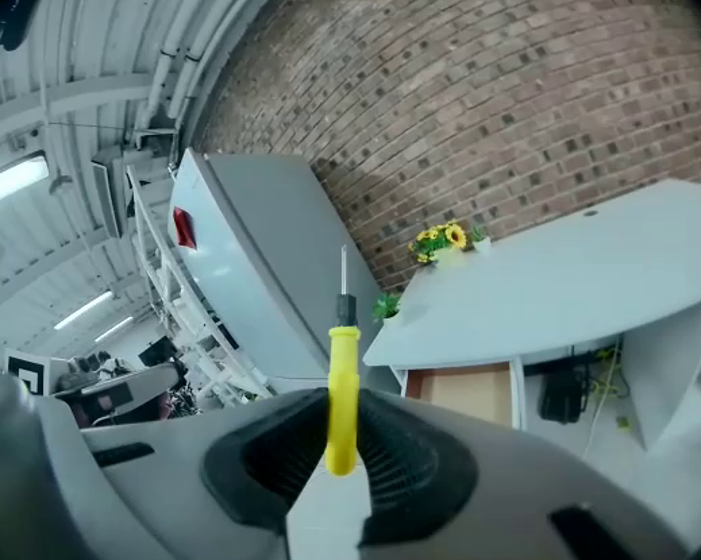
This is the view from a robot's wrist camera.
lens-to-screwdriver at (x=342, y=356) distance (centimetres) = 10.5
the surface at (x=288, y=270) depth (centimetres) = 59.9
range to the surface at (x=214, y=216) (centimetres) = 49.9
range to the surface at (x=349, y=352) (centimetres) = 10.6
the surface at (x=203, y=131) camera range (centimetres) = 116.6
measured depth of the surface at (x=338, y=108) (centimetres) = 75.1
range to the surface at (x=369, y=136) (centimetres) = 75.9
the surface at (x=400, y=119) distance from viewpoint (centimetres) = 67.5
